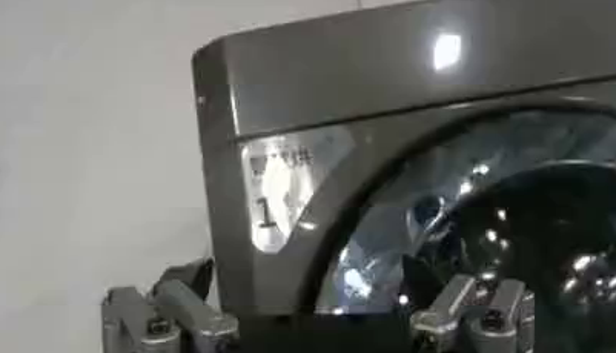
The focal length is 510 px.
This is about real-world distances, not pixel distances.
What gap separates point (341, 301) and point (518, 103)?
0.29 meters

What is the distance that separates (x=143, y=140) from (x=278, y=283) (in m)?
0.94

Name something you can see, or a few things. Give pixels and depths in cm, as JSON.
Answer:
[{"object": "dryer", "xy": [489, 34], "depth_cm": 59.2}]

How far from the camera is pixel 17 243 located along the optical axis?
1275 millimetres

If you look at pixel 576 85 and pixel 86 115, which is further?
pixel 86 115

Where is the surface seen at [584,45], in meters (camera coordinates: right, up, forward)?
(0.322, 0.153, 0.593)

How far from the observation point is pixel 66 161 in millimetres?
1331

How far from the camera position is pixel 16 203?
1.30 metres

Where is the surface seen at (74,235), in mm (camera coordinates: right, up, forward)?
(-598, -151, 1281)

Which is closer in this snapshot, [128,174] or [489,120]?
[489,120]

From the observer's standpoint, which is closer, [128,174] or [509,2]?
[509,2]

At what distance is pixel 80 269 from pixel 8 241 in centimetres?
21.0

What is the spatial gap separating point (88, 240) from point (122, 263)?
0.359 feet

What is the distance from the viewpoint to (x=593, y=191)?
546mm

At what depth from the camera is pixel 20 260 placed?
1.26 m

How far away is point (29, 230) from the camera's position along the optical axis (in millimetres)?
1283

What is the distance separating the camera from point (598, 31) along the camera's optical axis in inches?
23.55

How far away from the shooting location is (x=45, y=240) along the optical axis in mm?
1278
